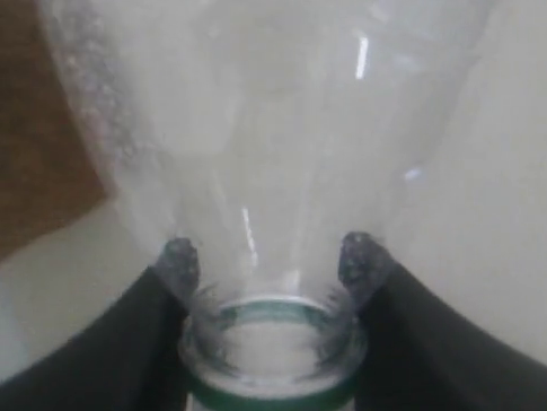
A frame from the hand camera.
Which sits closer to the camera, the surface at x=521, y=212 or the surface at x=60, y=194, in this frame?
the surface at x=60, y=194

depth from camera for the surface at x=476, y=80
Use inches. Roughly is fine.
11 in

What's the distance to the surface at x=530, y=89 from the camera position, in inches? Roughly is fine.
11 in

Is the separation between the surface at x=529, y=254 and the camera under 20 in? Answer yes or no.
yes

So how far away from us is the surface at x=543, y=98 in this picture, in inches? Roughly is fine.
11 in

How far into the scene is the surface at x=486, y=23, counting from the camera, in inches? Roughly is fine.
11 in

